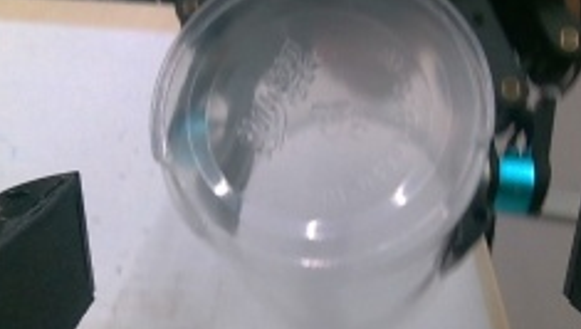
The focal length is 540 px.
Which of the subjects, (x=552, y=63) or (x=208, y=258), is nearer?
(x=552, y=63)

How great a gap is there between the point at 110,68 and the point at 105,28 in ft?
0.29

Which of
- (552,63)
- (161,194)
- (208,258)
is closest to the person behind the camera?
(552,63)

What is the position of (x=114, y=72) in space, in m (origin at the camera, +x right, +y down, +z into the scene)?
(-0.153, -0.080, 0.469)

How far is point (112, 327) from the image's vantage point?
260 millimetres

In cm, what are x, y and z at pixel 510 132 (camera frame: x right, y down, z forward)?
(6.3, -0.9, 15.5)

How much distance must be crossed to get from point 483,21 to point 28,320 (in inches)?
5.90

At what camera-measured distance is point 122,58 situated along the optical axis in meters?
0.49

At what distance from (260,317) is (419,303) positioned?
0.09 metres

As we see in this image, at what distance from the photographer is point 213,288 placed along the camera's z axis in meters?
0.28

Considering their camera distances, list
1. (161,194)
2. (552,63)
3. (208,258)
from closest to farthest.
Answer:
(552,63) < (208,258) < (161,194)

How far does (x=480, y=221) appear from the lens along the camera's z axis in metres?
0.14

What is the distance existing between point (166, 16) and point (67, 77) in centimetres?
15.8

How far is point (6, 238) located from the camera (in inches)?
2.90

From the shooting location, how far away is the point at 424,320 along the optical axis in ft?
0.91

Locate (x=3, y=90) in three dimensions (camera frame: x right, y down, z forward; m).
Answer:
(-0.234, -0.060, 0.434)

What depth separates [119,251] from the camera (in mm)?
301

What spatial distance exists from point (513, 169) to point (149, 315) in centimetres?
19.6

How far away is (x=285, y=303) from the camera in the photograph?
0.919 ft

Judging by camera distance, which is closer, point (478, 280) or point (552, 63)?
point (552, 63)

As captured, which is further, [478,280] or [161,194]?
[161,194]

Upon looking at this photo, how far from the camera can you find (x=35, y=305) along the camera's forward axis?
0.08 metres

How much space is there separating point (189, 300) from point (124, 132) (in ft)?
0.55
